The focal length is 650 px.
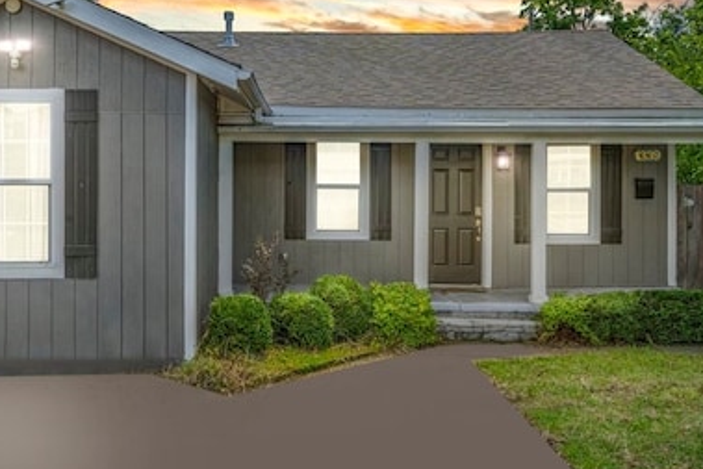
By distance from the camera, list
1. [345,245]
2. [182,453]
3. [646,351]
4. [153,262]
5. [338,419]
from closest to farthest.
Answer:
[182,453]
[338,419]
[153,262]
[646,351]
[345,245]

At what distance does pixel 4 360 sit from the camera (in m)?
5.71

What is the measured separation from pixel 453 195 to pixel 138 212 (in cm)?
500

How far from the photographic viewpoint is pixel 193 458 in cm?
403

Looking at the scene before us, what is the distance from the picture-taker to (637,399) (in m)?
5.48

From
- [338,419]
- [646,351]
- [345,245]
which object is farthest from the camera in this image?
[345,245]

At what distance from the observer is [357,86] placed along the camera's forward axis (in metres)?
9.54

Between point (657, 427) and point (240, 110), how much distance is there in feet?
17.6

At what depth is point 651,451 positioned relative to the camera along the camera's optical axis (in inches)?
171

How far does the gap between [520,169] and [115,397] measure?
635 centimetres

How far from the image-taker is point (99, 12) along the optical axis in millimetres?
5443

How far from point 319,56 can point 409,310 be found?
5060 mm

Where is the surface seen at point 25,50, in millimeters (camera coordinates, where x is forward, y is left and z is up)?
(5596, 2939, 1652)

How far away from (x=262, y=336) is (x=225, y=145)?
2.73 m

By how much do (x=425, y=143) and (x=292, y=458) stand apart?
16.6ft

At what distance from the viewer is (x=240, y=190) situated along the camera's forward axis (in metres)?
8.90

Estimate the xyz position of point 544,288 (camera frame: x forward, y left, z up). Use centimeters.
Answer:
(837, -237, -66)

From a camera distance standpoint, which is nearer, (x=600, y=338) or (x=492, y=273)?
(x=600, y=338)

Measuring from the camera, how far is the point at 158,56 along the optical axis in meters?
5.65

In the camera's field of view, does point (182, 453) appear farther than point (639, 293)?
No

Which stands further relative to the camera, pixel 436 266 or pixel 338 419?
pixel 436 266

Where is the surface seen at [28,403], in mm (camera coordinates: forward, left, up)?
(5020, 2547, -1328)

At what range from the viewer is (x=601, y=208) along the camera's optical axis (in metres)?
9.30
